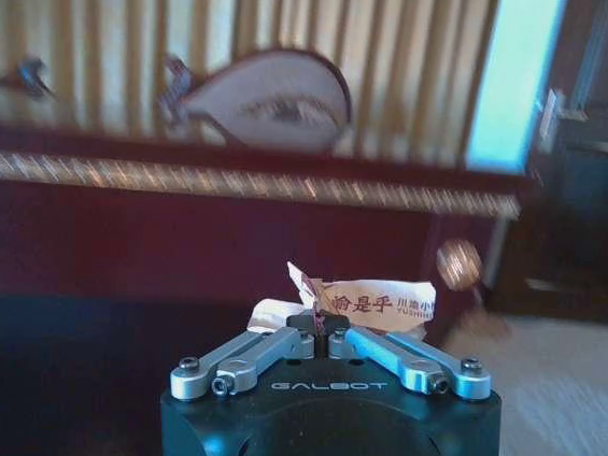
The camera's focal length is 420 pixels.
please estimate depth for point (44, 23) Point (44, 23) sits about 2.10 m away.
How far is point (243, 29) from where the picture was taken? About 2.28 m.
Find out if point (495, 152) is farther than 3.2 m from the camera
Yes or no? No
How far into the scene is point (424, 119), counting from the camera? Looks like 2.63 m.
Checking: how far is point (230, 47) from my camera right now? Somewhere near 2.23 m.
